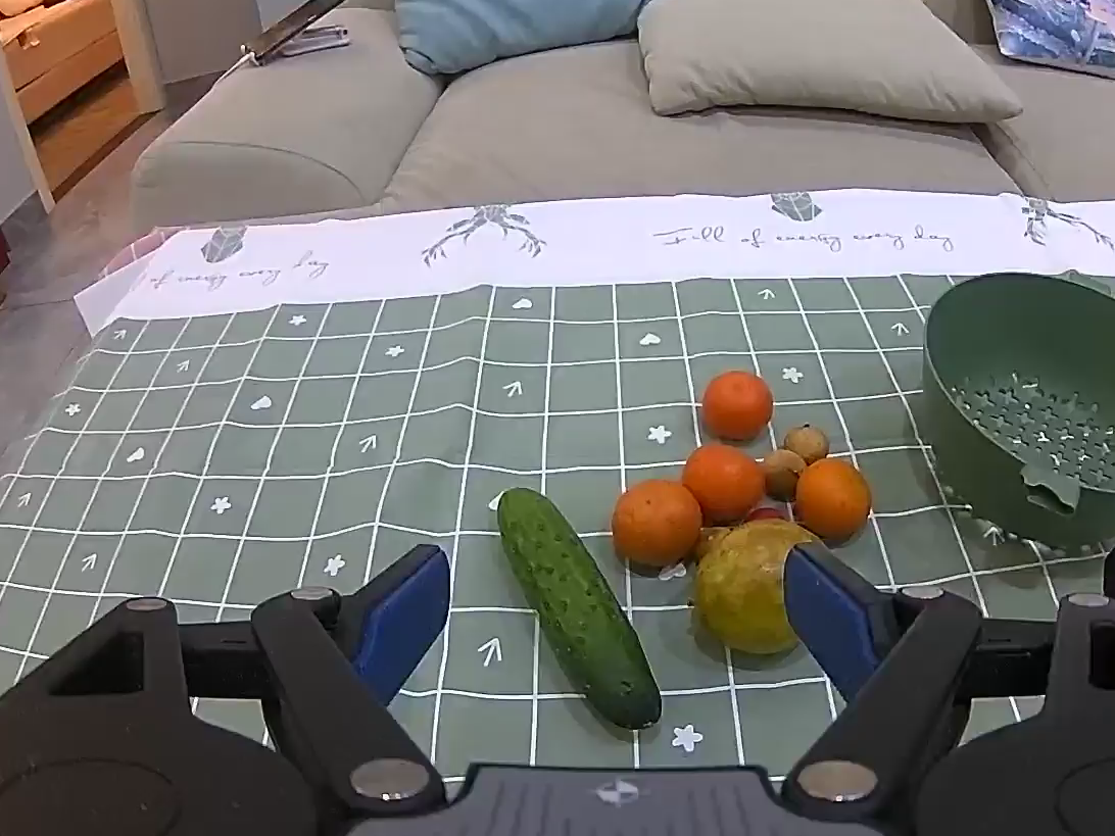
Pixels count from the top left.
> I need to know whether the cucumber is too wide for fingers that open to 7.5 cm. Is it? Yes or no?
no
> In this image, would the green colander be right or left of the cucumber?
right
> In the picture, would the small brown fruit at (808, 443) be moved right or left to get to the cucumber?
left
> Picture-wise, does getting the cucumber to the small brown fruit at (808, 443) require moving it down or up?
up
> In the picture, does the path from the cucumber to the green colander go down or up?
up
